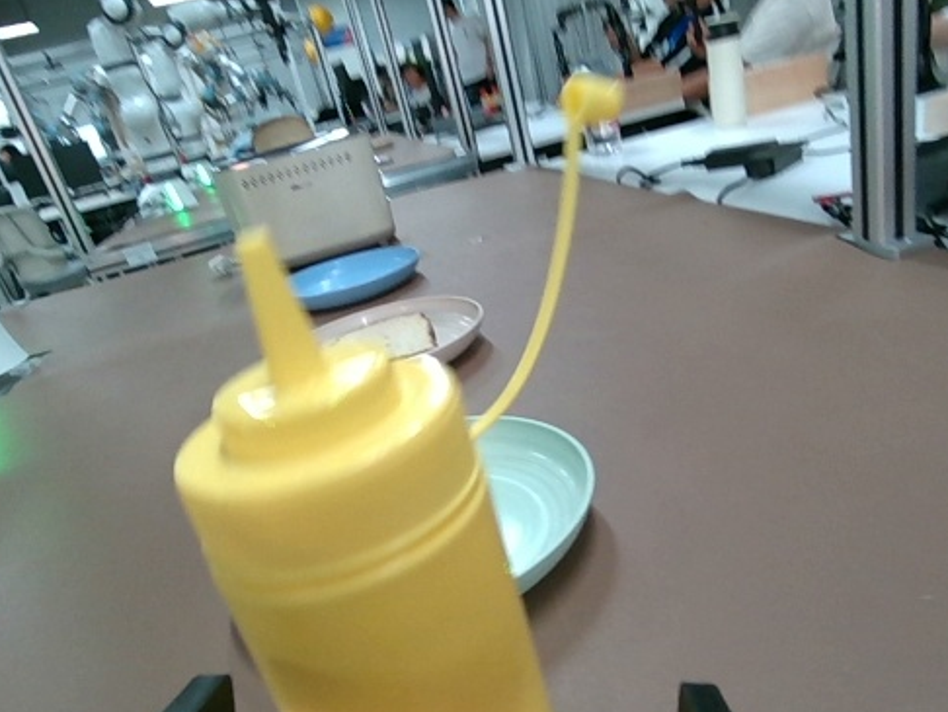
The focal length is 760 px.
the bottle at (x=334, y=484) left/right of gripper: left
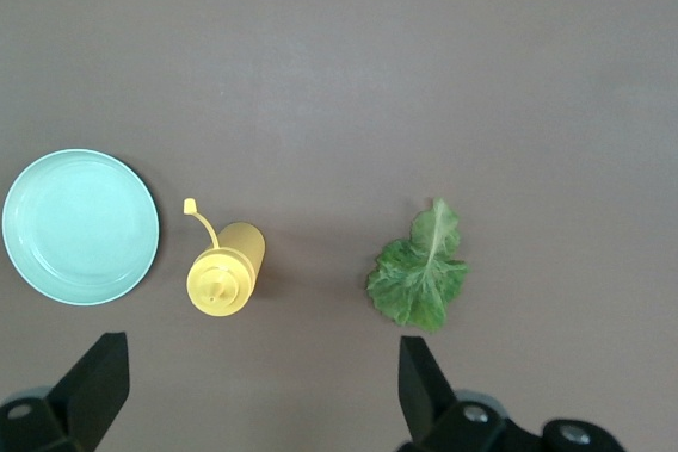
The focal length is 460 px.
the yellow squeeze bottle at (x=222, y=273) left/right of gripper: left
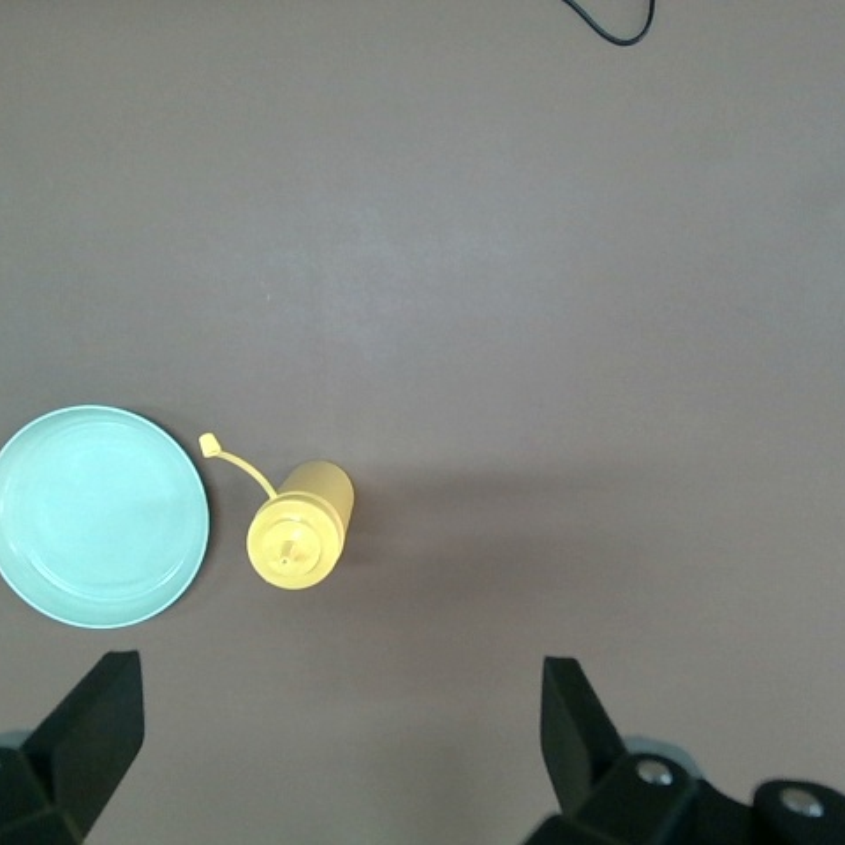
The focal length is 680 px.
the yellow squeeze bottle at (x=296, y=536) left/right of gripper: left
